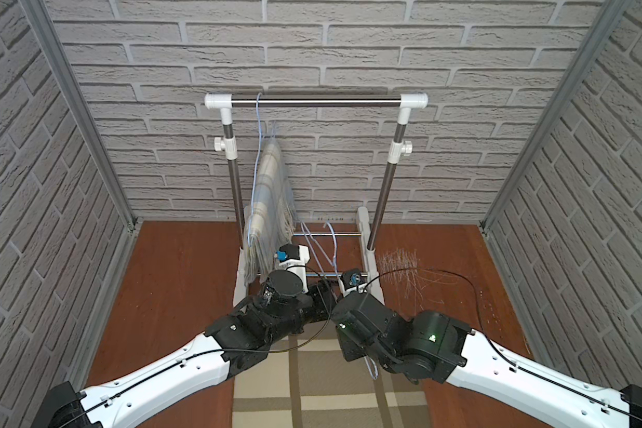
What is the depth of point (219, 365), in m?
0.51
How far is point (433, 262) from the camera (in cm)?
113.6
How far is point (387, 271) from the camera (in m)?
1.11
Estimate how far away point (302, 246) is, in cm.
68.1
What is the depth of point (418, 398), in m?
0.86
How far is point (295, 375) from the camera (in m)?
0.90
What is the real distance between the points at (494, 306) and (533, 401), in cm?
66.3
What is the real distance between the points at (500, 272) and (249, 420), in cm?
87.4
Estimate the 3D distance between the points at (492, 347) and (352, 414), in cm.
46.2
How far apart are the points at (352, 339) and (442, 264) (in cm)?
70.8
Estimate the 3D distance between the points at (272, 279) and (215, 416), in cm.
45.1
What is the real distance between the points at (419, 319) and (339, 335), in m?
0.16
